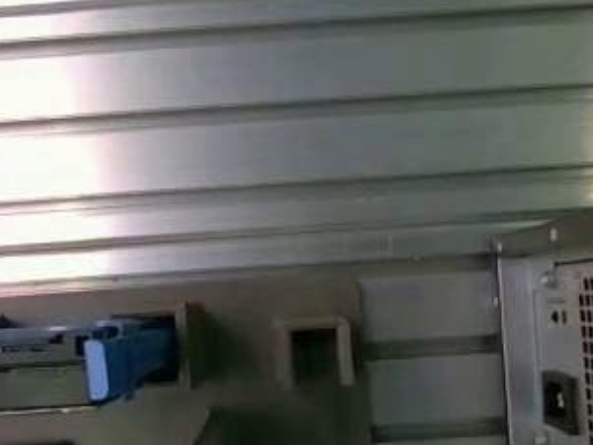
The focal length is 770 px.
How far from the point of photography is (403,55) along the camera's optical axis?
383 millimetres

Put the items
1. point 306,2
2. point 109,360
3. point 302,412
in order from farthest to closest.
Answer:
point 306,2 → point 302,412 → point 109,360

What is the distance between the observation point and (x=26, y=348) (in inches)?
8.45

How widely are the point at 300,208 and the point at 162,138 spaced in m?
0.075

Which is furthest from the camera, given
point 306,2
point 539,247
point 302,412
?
point 306,2

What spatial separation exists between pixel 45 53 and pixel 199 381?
17.8 cm

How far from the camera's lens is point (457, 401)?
0.367 m

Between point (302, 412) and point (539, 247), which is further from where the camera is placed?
point (302, 412)

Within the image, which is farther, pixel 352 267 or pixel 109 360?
pixel 352 267

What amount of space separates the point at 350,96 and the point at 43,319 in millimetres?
183

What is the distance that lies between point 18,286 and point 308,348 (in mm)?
145

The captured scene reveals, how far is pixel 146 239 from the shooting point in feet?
1.220

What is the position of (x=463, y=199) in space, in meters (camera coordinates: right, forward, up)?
(0.081, 0.377, 0.011)

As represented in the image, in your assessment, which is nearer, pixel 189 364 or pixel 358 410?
pixel 189 364

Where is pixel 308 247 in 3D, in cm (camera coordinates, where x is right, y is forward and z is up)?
(0.5, 37.3, -1.3)

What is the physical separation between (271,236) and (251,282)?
25mm

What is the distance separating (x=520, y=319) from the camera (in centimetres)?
35.9

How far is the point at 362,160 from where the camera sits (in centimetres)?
37.8

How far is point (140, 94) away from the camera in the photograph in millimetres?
378

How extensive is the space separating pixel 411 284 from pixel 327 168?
69 mm

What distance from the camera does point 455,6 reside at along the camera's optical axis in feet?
1.267

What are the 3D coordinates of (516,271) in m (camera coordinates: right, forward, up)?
(0.102, 0.362, -0.023)

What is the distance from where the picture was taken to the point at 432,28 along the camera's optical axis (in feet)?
1.264
